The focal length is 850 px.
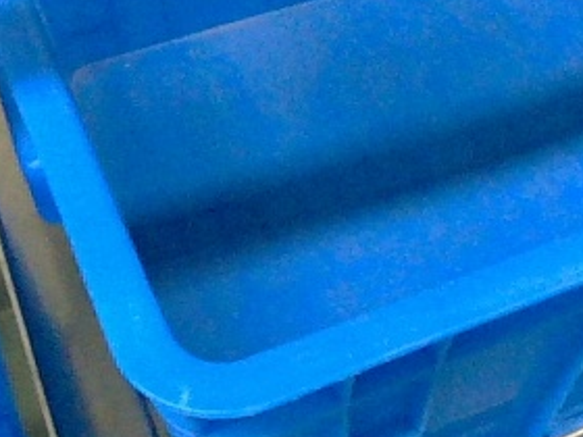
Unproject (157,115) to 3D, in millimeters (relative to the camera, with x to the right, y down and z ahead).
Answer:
(-74, -56, 483)

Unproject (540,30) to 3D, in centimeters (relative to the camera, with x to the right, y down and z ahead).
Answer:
(15.3, -11.5, 52.2)

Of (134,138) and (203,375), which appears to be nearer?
(203,375)

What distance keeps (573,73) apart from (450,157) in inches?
3.99

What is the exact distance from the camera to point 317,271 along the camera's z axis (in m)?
0.42

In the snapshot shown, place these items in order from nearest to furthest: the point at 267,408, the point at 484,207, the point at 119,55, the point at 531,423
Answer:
the point at 267,408
the point at 531,423
the point at 484,207
the point at 119,55

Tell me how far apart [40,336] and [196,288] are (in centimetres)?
7.8

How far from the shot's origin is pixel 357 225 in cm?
44.0

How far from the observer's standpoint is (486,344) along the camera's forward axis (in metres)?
0.23

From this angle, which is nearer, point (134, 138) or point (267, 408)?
point (267, 408)

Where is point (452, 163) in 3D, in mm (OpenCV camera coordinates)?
(89, -30, 464)

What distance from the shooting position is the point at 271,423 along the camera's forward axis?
216 mm

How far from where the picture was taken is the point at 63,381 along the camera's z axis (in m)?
0.36

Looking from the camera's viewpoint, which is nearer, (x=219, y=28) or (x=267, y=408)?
(x=267, y=408)

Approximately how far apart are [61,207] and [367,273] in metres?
0.21

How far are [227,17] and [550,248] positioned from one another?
340mm

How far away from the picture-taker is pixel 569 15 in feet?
1.74

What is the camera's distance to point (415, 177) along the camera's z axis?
1.503 feet

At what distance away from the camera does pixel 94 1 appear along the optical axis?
0.48m

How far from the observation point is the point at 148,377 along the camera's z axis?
199 mm

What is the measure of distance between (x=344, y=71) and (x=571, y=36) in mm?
143

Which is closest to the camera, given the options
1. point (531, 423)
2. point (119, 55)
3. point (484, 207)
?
point (531, 423)

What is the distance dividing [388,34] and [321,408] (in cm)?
34.6
